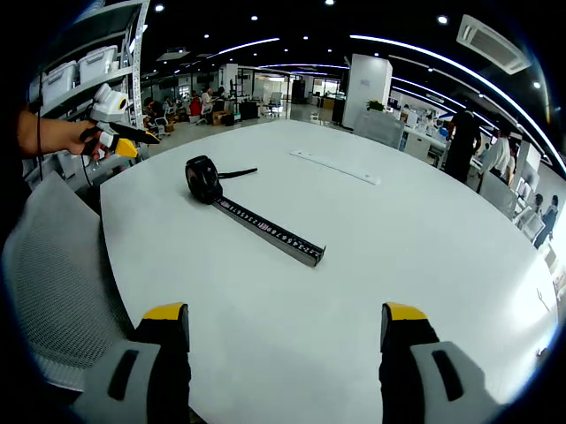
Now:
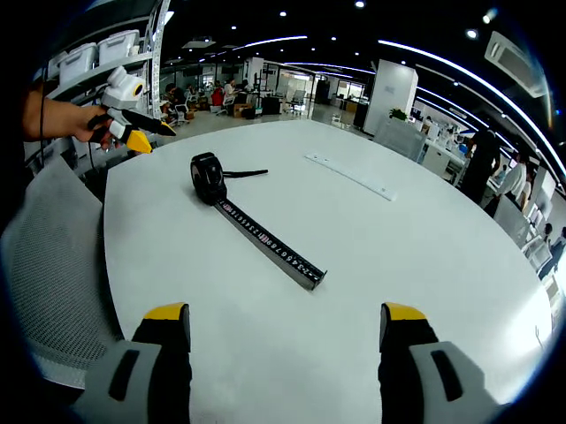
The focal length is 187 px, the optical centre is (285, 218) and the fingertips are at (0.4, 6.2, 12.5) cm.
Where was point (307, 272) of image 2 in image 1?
[308, 250]
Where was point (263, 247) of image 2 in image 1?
[264, 234]
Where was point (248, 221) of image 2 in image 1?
[247, 213]
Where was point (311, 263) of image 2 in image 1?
[310, 244]
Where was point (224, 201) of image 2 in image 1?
[221, 199]
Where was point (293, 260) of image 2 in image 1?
[293, 241]
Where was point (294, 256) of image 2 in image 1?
[293, 238]
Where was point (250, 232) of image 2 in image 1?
[250, 223]
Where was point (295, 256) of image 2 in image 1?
[295, 238]
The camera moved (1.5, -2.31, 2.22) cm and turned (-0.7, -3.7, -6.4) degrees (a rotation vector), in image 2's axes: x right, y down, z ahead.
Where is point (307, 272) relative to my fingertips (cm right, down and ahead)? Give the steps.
Match in image 1: (308, 250)
Lens distortion: small
Without the rotation = (308, 250) rotated by (0.7, 3.7, 6.4) degrees = (317, 251)
Parallax in y = 251 − 272 = -21 px
Pixels from centre = 251 − 218 = 33 px
Depth = (focal length × move down − pixels from centre × move ahead) / parallax = (187 × (-2.31) − 33 × 2.22) / (-21) = (-431.97 − 73.26) / (-21) = -505.23 / (-21) = 24.1 cm
Right of the camera ≈ 2.9 cm
Down from the camera ≈ 7.2 cm
From the fingertips = (right, down, depth) − fingertips = (2.9, 7.2, 24.1) − (0.4, 6.2, 12.5) = (2.5, 1.0, 11.6) cm
Is that point where the fingertips would close? no
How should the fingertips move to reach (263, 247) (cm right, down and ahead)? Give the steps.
Match in image 1: (264, 234)
Lens distortion: small
Without the rotation = (264, 234) rotated by (0.7, 3.7, 6.4) degrees = (275, 230)
Parallax in y = 230 − 247 = -17 px
Pixels from centre = 230 − 218 = 12 px
Depth = (focal length × move down − pixels from centre × move ahead) / parallax = (187 × (-2.31) − 12 × 2.22) / (-17) = (-431.97 − 26.64) / (-17) = -458.61 / (-17) = 27.0 cm
Right of the camera = (x − centre x) × depth / focal length = (263 − 285) × 27.0 / 187 = -3.2 cm
Down from the camera = (y − centre y) × depth / focal length = (247 − 218) × 27.0 / 187 = 4.2 cm
From the fingertips = (right, down, depth) − fingertips = (-3.2, 4.2, 27.0) − (0.4, 6.2, 12.5) = (-3.6, -2.0, 14.5) cm
Is that point where the fingertips would close? no
